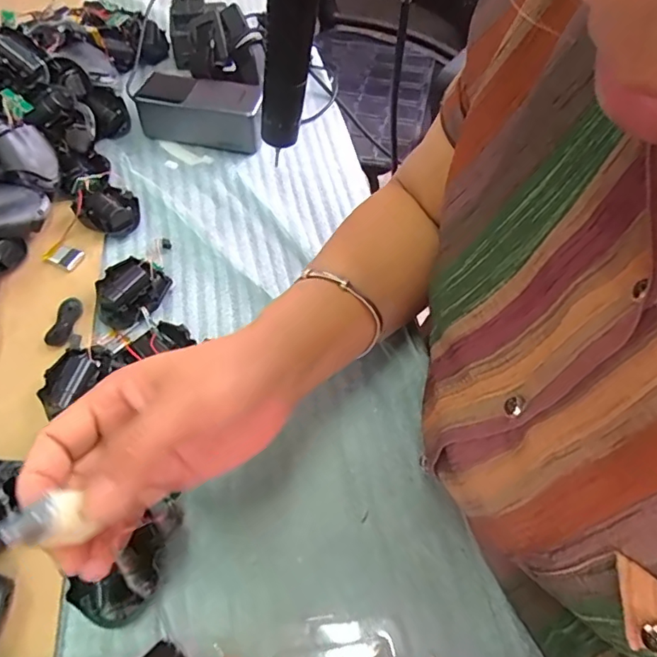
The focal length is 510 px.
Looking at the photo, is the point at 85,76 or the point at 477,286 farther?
the point at 85,76

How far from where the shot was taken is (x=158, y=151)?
513 mm

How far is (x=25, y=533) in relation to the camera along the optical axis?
0.631 feet

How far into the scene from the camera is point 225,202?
477mm

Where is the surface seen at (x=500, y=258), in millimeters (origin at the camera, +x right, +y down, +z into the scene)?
(84, -35, 252)

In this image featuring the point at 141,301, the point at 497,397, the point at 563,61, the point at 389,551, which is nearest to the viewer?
the point at 563,61

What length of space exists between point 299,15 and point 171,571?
37.2cm

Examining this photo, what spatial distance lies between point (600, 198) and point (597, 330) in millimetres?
52

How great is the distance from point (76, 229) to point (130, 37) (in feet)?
0.991

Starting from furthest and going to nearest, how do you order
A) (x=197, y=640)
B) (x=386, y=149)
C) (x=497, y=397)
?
(x=386, y=149) > (x=197, y=640) > (x=497, y=397)

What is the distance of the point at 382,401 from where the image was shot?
14.95 inches

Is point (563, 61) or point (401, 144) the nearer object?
point (563, 61)

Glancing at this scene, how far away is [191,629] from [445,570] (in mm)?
153

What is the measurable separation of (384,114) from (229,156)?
0.644 meters

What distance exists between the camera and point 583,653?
0.297 m

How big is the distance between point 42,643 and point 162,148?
431 millimetres

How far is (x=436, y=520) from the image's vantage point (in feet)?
1.111

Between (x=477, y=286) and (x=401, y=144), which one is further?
(x=401, y=144)

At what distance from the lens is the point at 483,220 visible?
26.5 centimetres

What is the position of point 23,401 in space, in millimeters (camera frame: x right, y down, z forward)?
(-220, 52, 359)

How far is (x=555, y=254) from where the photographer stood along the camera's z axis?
0.224 metres

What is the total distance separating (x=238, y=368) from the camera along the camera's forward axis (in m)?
0.260

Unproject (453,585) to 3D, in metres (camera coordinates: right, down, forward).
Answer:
(0.074, 0.152, 0.321)
